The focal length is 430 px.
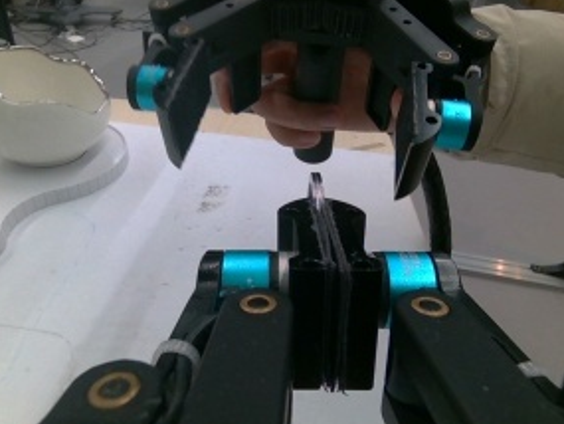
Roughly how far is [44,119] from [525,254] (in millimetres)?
1640

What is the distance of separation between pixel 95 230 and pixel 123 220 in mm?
25

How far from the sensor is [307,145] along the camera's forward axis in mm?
257

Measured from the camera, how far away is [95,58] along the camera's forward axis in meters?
2.60

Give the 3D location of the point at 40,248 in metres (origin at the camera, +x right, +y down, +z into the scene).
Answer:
(-0.199, 0.030, 0.349)

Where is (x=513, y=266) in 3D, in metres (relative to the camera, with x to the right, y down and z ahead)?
(0.809, 0.191, 1.509)

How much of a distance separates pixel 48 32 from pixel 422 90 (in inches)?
132.64

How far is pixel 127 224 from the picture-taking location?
1.265ft

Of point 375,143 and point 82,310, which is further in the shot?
point 375,143

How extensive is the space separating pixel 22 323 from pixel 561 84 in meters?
0.38

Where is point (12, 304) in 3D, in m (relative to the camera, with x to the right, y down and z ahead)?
(-0.192, 0.066, 0.301)

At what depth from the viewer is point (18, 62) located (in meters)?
0.43

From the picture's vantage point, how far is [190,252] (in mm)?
365

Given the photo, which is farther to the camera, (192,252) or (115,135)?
(115,135)

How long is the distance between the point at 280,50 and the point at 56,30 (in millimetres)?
3279

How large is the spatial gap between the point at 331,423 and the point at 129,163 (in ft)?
1.11

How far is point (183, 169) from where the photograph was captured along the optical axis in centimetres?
46.9

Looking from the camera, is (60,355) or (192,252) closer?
(60,355)

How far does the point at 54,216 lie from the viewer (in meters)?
0.38

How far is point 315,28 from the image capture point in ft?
0.61

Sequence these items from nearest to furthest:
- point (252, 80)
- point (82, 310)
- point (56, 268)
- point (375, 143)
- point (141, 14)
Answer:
point (252, 80), point (82, 310), point (56, 268), point (375, 143), point (141, 14)

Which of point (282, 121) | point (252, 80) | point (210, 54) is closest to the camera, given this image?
point (210, 54)

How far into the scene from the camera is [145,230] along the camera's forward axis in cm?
38.2
